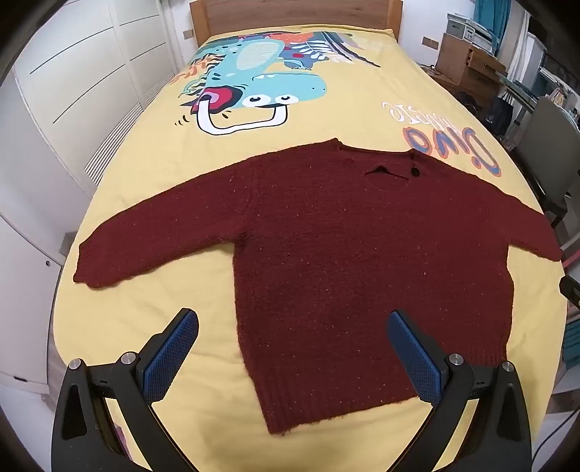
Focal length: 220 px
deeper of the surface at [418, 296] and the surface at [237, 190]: The surface at [237, 190]
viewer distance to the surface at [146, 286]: 299mm
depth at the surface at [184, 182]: 390mm
